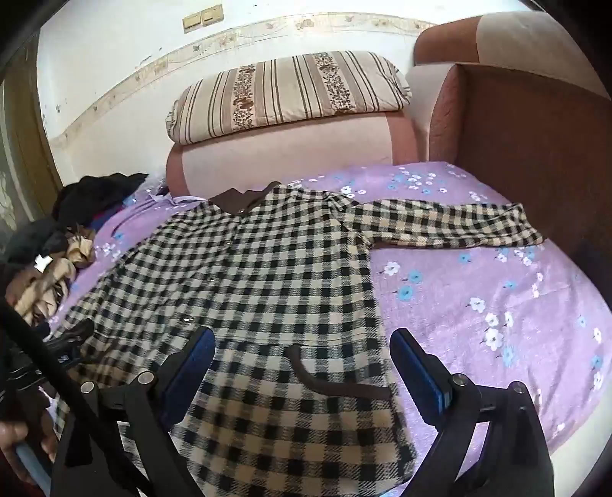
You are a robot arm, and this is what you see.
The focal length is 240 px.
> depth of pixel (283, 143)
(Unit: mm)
The depth is 592mm.
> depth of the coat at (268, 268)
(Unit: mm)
The depth is 338mm.
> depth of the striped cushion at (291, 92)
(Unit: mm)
The depth is 532mm.
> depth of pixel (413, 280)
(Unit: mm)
The depth is 276mm.
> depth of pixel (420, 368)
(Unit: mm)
The depth is 76mm.
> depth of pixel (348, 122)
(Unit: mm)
The depth is 567mm.
